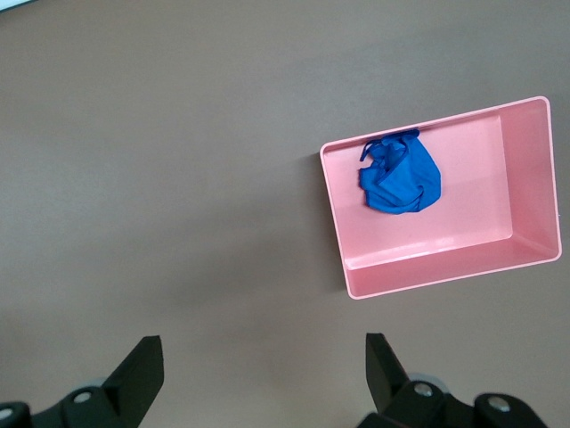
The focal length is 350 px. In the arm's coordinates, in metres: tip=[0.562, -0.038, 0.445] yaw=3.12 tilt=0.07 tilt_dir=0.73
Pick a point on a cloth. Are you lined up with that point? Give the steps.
Cloth: pixel (401, 183)
Spot straight below the gripper: (292, 206)
Gap right in the picture ≈ 0.175 m
Gap up in the picture ≈ 0.043 m
Picture right, in the arm's axes = (cos(yaw), sin(yaw)) = (cos(3.12), sin(3.12)) = (-1.000, 0.022)
Picture up, in the arm's axes = (-sin(yaw), cos(yaw)) = (-0.022, -1.000)
Move = gap right · picture right + gap up · picture up = 0.175 · (-1.000, 0.022) + 0.043 · (-0.022, -1.000) = (-0.176, -0.039) m
Goal = tip + move = (0.562, -0.038) + (-0.176, -0.039) = (0.386, -0.077) m
Distance to move = √((-0.176)² + (-0.039)²) = 0.180 m
Lined up (within 0.02 m)? 0.180 ≥ 0.02, so no
